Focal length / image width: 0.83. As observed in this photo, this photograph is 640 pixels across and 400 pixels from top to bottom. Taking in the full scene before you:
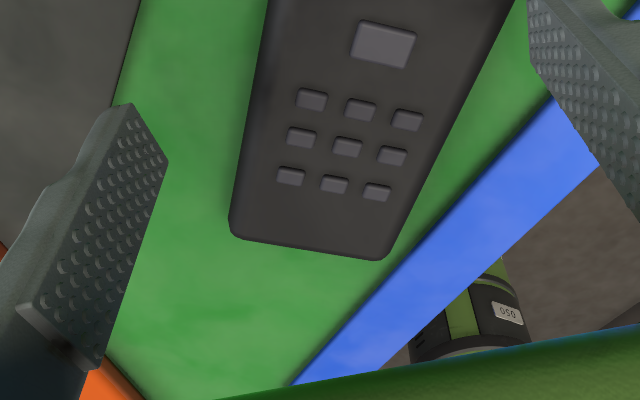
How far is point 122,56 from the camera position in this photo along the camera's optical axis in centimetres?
17.3

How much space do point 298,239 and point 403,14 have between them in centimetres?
9.8

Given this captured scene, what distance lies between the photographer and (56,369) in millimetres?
100

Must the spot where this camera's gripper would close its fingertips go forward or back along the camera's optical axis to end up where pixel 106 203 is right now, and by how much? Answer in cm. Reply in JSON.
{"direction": "back", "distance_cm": 2.1}

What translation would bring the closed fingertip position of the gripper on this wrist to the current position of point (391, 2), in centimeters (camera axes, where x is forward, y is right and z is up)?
(0.6, 1.8, 2.4)

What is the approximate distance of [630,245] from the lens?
4.391ft

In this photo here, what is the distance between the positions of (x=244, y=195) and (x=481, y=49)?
9.6 cm

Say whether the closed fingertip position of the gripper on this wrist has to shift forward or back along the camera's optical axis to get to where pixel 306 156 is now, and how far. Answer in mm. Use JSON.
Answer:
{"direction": "forward", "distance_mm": 42}

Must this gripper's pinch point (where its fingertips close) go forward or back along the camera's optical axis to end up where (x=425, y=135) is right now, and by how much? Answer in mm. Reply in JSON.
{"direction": "forward", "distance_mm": 37}

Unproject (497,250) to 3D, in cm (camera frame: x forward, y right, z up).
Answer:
(23.0, 7.7, -2.2)

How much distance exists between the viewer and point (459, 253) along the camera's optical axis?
231 millimetres

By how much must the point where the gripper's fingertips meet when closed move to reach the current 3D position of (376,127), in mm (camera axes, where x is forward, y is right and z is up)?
(35, 17, -7)

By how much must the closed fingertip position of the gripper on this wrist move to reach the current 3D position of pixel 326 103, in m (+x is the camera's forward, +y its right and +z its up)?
(0.025, 0.000, -0.001)

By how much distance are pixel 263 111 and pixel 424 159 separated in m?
0.058

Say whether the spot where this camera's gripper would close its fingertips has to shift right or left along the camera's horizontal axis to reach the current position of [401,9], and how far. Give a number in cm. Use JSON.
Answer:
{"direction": "right", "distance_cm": 2.1}

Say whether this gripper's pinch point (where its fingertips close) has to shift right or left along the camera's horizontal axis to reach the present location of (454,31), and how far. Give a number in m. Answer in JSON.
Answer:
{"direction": "right", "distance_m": 0.037}

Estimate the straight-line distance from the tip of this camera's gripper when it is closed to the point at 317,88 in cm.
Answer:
2.5

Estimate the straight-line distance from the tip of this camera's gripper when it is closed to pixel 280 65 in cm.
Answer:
2.6

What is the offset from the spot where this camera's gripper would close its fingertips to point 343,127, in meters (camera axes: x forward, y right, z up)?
(0.034, 0.006, -0.007)

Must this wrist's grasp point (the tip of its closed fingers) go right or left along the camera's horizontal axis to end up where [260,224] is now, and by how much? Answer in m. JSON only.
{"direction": "left", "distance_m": 0.025}
